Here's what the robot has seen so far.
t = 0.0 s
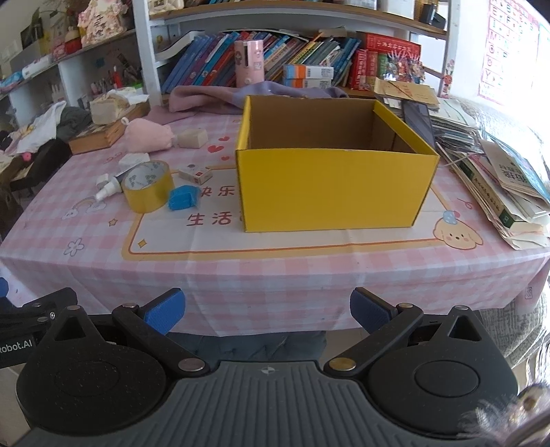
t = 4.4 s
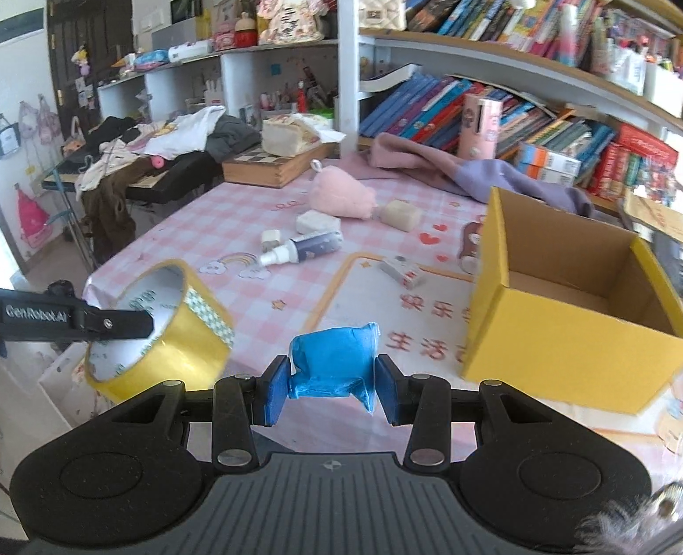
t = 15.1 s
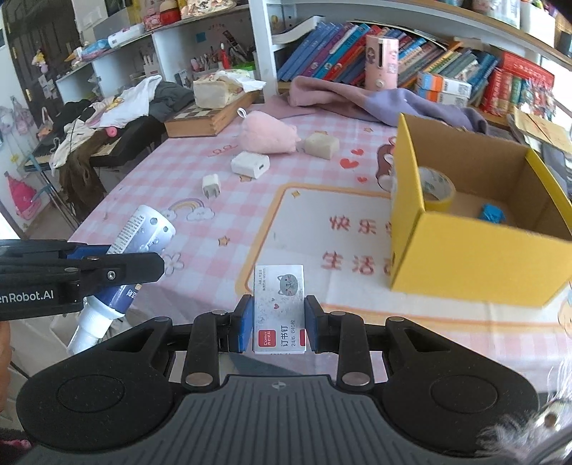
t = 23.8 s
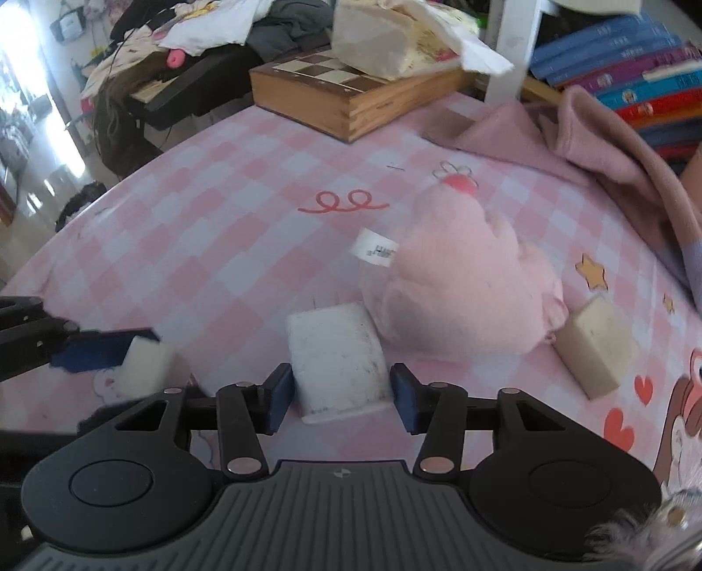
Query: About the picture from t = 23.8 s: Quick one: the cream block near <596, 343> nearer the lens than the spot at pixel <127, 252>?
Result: Yes.
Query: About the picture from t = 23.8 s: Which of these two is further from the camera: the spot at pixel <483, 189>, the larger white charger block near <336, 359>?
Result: spot at pixel <483, 189>
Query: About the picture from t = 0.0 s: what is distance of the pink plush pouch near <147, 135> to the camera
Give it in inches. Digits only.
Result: 18.0
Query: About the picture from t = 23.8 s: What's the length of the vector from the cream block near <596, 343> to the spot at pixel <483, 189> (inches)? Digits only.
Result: 6.2
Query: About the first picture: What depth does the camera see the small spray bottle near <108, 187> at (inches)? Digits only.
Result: 15.1
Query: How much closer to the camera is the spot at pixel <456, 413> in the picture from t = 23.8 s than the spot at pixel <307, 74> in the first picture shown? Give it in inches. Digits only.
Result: 22.8
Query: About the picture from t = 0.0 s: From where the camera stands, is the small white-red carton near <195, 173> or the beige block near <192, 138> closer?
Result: small white-red carton
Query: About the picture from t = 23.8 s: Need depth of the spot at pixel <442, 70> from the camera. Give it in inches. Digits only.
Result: 11.0
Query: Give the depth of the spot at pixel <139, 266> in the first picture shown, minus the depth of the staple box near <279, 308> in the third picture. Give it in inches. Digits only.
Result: 6.0
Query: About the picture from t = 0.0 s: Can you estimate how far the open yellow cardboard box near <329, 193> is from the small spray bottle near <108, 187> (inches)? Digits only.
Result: 14.3
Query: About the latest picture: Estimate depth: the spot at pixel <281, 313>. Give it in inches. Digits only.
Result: 7.4
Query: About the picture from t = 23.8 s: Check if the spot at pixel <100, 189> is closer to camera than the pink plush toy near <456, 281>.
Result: No.
